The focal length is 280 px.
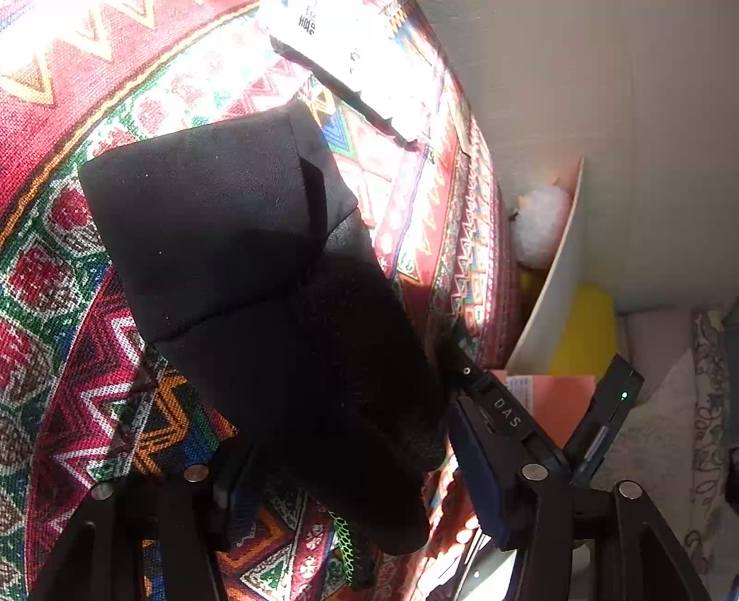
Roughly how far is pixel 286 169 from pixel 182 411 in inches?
2.96

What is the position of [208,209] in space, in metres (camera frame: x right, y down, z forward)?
(-0.040, -0.026, 0.064)

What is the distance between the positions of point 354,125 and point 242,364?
0.422 feet

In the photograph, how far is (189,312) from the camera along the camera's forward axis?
0.208ft

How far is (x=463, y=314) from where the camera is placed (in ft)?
0.799

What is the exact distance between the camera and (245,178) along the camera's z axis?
7.0 centimetres

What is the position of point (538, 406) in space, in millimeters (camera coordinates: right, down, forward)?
(172, 95, 243)

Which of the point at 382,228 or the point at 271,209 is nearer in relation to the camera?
the point at 271,209

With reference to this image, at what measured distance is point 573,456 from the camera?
112 millimetres

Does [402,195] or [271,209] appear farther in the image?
[402,195]

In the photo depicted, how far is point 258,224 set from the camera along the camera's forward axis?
7.4 centimetres

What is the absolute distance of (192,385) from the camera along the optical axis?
0.066 metres

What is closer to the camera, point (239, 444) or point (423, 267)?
point (239, 444)

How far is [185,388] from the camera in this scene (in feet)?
0.218

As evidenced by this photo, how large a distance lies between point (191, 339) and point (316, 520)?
9.2 centimetres

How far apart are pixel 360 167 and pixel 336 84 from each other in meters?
0.048

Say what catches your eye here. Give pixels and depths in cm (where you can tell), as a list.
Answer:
- white curved board [554, 296]
- patterned tablecloth [56, 278]
- fluffy white ball [541, 227]
- black fabric pouch [222, 241]: 6.7 cm

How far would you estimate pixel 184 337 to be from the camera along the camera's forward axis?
6.3cm
